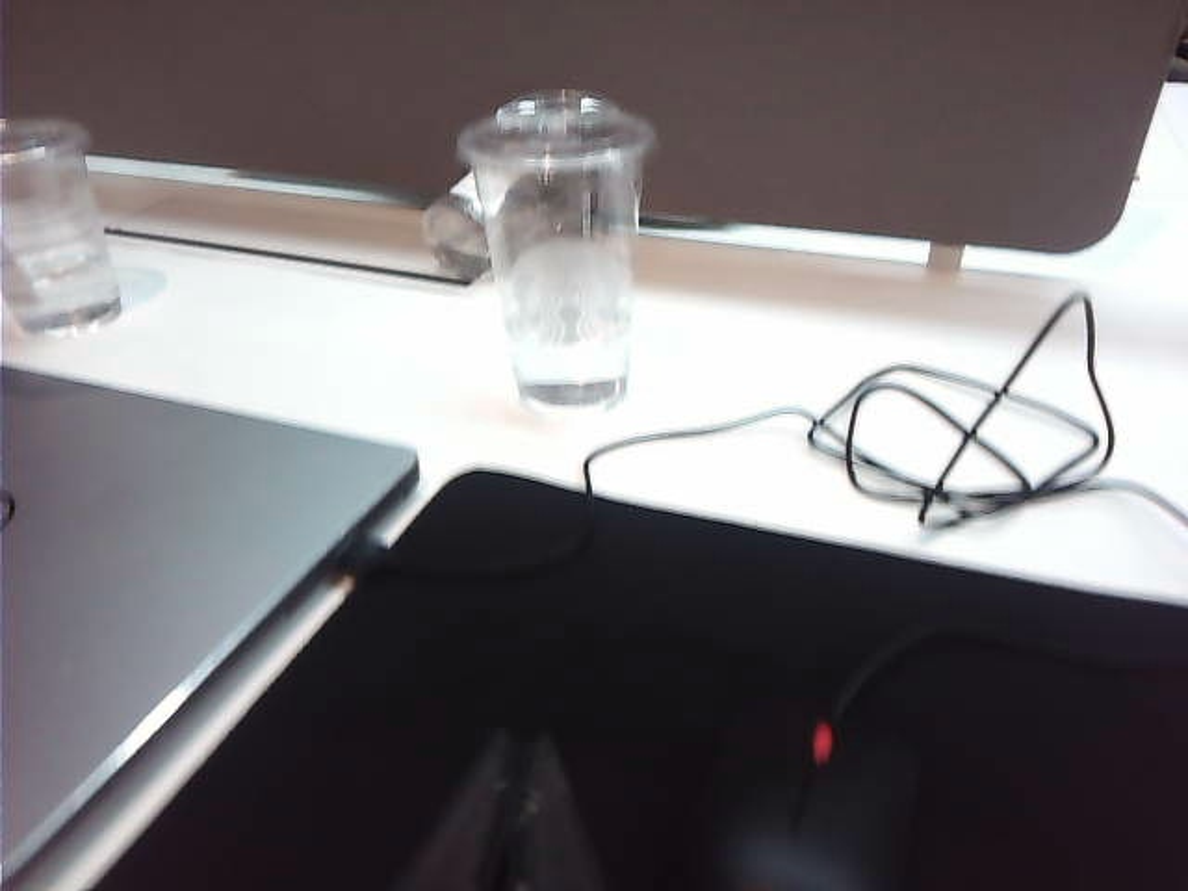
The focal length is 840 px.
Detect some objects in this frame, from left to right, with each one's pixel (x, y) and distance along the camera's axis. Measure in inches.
clear plastic cup: [56, 273], 21.5 in
silver laptop: [145, 539], 14.0 in
clear plastic cup: [557, 173], 14.8 in
black mouse pad: [628, 637], 12.6 in
black computer mouse: [802, 802], 9.2 in
black cable: [830, 433], 17.4 in
black desk divider panel: [1012, 123], 21.4 in

